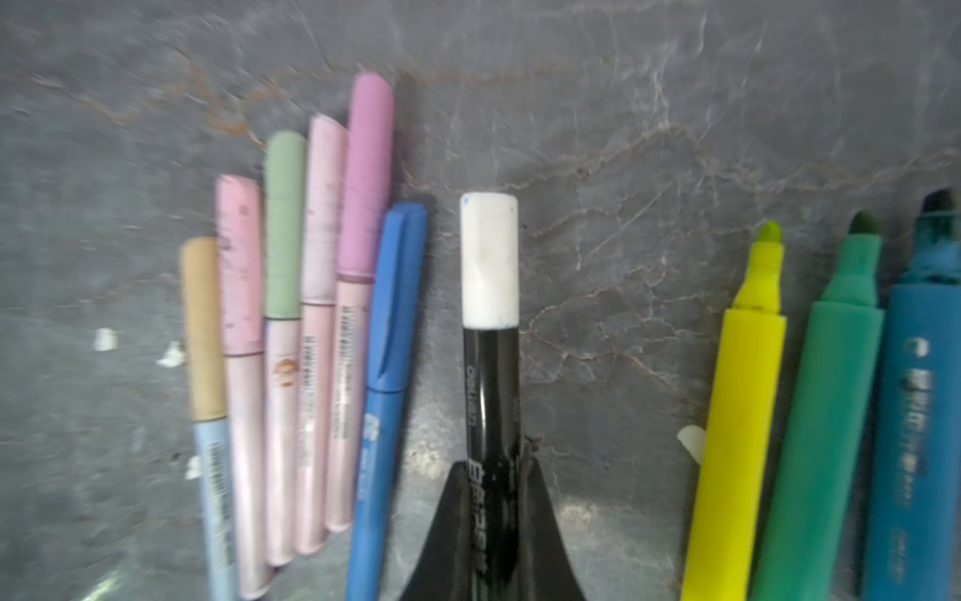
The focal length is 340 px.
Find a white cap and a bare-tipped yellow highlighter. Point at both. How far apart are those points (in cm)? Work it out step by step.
White cap: at (488, 209), depth ≈ 8.7 cm
Bare-tipped yellow highlighter: at (752, 332), depth ≈ 9.7 cm
Difference in the image plane ≈ 8.1 cm
Depth difference = 9.7 - 8.7 = 1.0 cm
Straight-line distance = sqrt(difference in the image plane^2 + depth difference^2) = sqrt(8.1^2 + 1.0^2) = 8.2 cm
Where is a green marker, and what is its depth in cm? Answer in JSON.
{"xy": [842, 341], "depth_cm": 9.5}
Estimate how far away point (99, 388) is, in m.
0.13
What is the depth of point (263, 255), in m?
0.11
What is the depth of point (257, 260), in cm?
11.3
